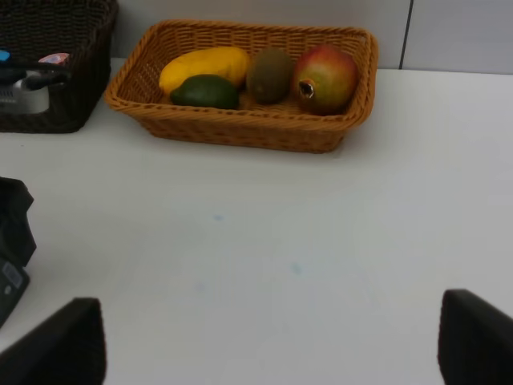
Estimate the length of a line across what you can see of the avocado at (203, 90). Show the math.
Actual span ≈ 7.4 cm
Edge pixels: (176, 88), (237, 93)
Apparent span = √((237 - 176)² + (93 - 88)²) = 61 px
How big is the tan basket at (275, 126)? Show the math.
Actual span ≈ 29.5 cm
Edge pixels: (113, 79), (373, 92)
Apparent span = √((373 - 113)² + (92 - 79)²) = 260 px
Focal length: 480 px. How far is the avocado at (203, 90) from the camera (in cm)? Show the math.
Distance from the camera = focal length · actual span / apparent span = 480 · 7.4 / 61 = 58.2 cm
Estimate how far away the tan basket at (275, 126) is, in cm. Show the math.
Distance from the camera = focal length · actual span / apparent span = 480 · 29.5 / 260 = 54.5 cm
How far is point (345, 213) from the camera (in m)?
0.492
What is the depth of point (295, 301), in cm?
42.6
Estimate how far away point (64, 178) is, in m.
0.563
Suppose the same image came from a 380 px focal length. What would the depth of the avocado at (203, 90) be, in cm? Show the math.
Distance from the camera = focal length · actual span / apparent span = 380 · 7.4 / 61 = 46.1 cm
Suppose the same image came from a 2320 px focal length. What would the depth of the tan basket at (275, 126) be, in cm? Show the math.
Distance from the camera = focal length · actual span / apparent span = 2320 · 29.5 / 260 = 263.2 cm
